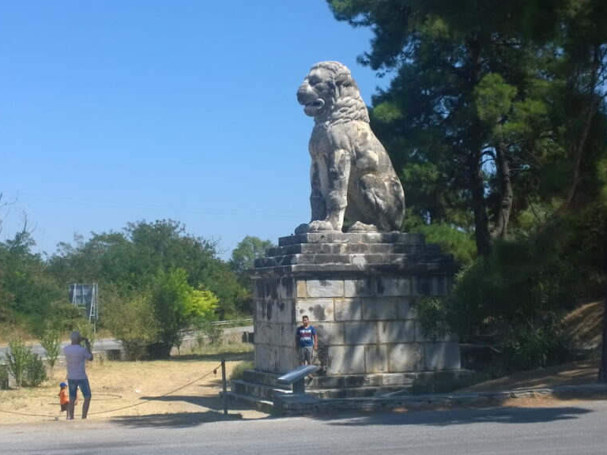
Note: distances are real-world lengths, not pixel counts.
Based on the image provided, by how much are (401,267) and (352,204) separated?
53.8 inches

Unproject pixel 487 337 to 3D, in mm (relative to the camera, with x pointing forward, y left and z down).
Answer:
(15291, -3310, 1988)

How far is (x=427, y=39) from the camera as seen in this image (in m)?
19.6

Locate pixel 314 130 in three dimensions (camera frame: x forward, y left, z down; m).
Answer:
(13.02, -0.18, -1.50)

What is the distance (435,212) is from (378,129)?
355 cm

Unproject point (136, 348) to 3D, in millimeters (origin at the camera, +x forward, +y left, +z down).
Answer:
(24815, 4975, 3612)

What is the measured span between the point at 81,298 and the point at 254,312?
18442 millimetres

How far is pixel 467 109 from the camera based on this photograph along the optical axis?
19.1 m

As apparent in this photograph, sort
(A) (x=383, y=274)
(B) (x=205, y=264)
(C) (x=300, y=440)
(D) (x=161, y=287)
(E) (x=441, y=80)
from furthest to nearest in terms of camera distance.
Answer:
(B) (x=205, y=264) > (D) (x=161, y=287) > (E) (x=441, y=80) > (A) (x=383, y=274) > (C) (x=300, y=440)

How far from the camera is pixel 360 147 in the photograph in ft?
42.2

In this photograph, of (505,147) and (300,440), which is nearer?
(300,440)

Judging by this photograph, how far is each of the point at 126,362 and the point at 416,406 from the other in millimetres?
14711

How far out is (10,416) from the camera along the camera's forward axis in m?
13.1

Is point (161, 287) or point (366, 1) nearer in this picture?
point (366, 1)

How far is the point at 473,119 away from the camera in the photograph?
19.2 m

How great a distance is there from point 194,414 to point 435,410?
380 cm

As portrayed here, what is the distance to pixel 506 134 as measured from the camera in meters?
17.8

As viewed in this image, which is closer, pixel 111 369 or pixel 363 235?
pixel 363 235

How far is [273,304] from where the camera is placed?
42.0 feet

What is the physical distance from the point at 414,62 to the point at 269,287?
9.64m

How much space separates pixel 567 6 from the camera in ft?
33.8

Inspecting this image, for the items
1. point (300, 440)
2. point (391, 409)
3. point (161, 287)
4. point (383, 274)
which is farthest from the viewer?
point (161, 287)

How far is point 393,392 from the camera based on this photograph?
12.1 metres
